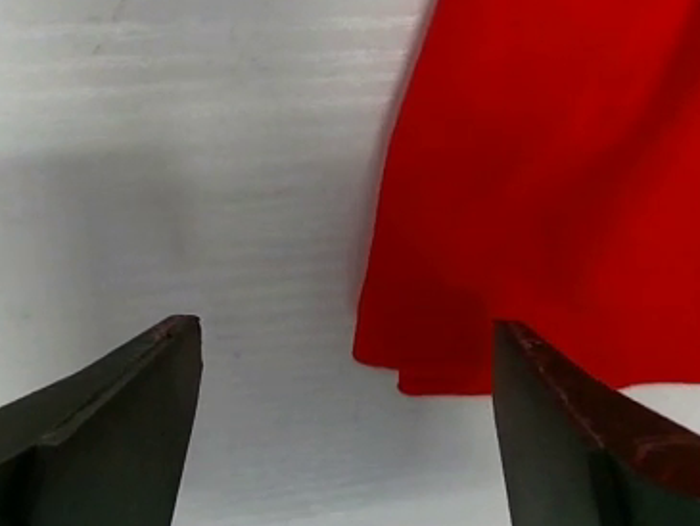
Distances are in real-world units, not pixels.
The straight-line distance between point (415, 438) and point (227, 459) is 4.6 cm.
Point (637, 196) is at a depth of 15.6 cm.
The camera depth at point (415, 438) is 18.8 cm.
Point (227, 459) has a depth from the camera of 18.4 cm.
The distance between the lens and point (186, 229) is 15.1 cm.
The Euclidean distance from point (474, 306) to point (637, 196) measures 4.2 cm.
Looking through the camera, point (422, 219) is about 15.4 cm away.
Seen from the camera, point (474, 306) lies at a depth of 16.6 cm.
